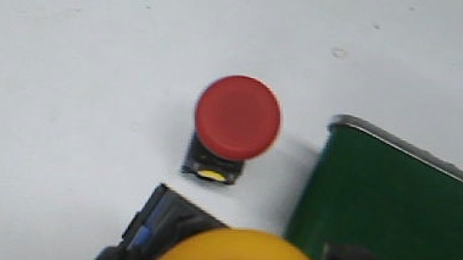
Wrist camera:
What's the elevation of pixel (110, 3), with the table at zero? 0.0 centimetres
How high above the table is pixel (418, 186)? 7.1 centimetres
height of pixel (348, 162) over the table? 6.9 centimetres
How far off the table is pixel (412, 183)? 7.1 centimetres
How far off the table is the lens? 31.9 centimetres
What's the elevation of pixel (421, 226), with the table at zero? 7.0 centimetres
